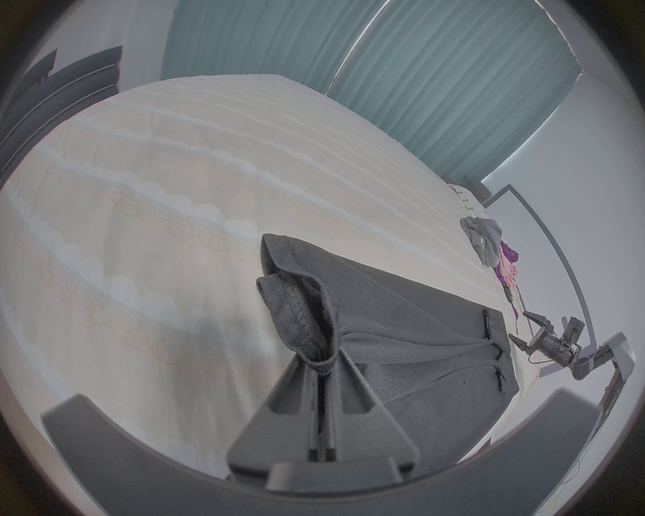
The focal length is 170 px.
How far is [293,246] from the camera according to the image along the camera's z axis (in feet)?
0.430

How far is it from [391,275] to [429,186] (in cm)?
63.9

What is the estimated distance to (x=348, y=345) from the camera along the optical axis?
116mm

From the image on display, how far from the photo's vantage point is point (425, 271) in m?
0.232

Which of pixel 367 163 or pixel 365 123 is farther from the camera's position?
pixel 365 123

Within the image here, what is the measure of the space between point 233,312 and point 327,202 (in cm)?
15.4

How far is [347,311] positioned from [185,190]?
0.546ft

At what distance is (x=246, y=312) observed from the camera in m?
0.102

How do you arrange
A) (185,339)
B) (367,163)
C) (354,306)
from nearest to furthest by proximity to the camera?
(185,339)
(354,306)
(367,163)

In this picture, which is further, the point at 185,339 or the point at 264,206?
the point at 264,206

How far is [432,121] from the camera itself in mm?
1054

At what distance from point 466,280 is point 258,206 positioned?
41.5 centimetres

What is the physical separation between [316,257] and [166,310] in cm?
10.8

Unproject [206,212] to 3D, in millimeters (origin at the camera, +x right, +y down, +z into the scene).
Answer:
(-92, -37, 121)

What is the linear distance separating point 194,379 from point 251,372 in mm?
32

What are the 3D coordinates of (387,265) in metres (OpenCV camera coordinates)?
(0.076, 0.008, 0.194)

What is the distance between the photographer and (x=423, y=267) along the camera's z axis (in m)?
0.235

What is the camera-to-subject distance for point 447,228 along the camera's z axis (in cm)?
42.0

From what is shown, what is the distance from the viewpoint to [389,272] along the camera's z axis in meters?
0.184

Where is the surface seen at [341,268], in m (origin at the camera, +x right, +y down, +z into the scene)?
(0.015, 0.008, 0.141)

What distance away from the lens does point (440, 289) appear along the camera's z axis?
23.1 centimetres

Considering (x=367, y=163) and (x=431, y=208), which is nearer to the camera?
(x=367, y=163)

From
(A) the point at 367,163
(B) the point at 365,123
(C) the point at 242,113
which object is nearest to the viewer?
(C) the point at 242,113
